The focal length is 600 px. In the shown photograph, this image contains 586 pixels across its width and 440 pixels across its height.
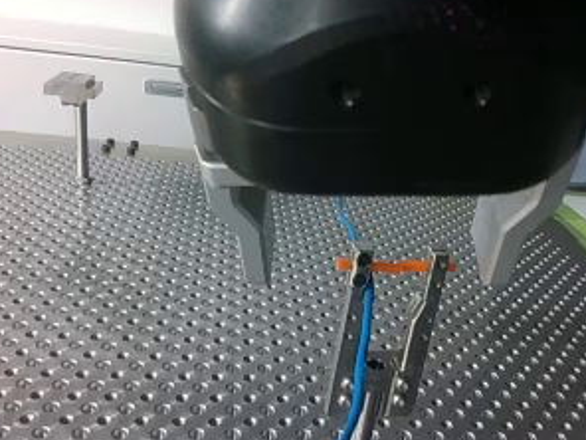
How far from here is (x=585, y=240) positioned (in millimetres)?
676

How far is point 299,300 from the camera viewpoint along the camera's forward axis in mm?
481

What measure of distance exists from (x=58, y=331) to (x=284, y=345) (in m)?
0.15

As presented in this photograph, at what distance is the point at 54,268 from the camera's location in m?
0.49

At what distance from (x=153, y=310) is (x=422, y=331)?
28.8cm

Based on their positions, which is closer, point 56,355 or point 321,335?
point 56,355

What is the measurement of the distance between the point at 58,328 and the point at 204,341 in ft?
0.32

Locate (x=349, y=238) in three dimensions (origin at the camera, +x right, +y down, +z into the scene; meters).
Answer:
(0.057, 0.019, 0.602)

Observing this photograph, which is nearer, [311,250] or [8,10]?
[311,250]

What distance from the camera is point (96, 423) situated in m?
0.33

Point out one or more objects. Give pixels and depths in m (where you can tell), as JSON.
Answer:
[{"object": "blue cable", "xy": [363, 345]}, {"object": "orange band", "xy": [398, 264]}, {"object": "T-topped post", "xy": [80, 125], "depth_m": 0.633}]

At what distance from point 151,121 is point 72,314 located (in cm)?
81.4

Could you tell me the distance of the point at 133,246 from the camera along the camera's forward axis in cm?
53.5

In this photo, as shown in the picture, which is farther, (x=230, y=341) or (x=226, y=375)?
(x=230, y=341)

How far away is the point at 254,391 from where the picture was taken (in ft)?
1.22

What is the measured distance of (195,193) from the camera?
2.200ft

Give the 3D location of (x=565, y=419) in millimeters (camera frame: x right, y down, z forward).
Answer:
(176, 129, 377)

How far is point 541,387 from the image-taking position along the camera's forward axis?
40.8cm
